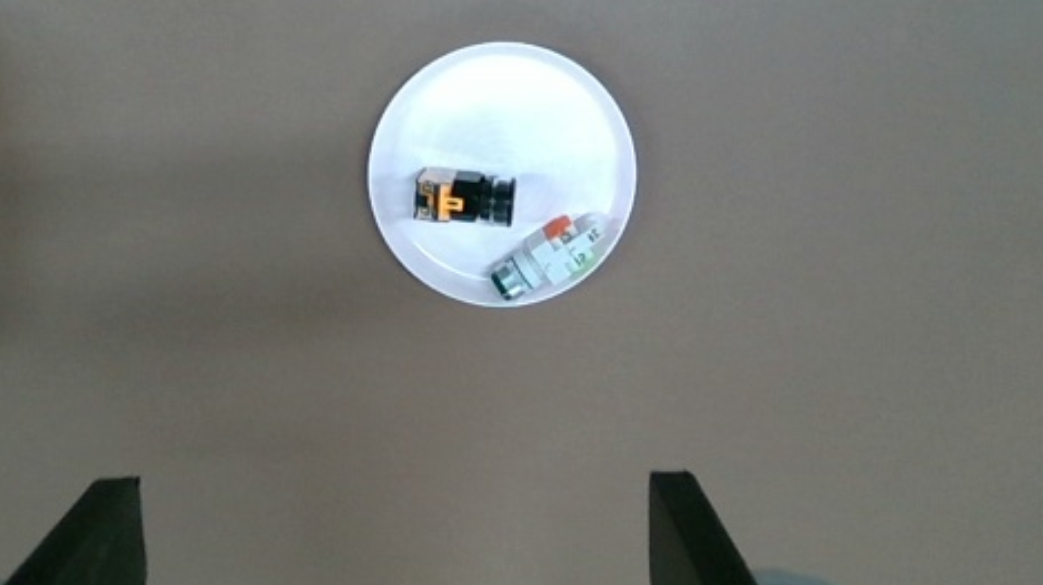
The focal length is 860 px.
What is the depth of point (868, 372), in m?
0.631
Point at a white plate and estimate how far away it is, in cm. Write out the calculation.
Position in the image: (519, 112)
Edges: (368, 174), (634, 174)
Size in the image = 634 - 368 = 266 px
Actual size: about 18.4 cm
Depth = focal length * actual size / size in the image = 860 * 18.4 / 266 = 59.5 cm
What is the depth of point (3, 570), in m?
0.663
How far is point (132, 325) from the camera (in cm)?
62.9
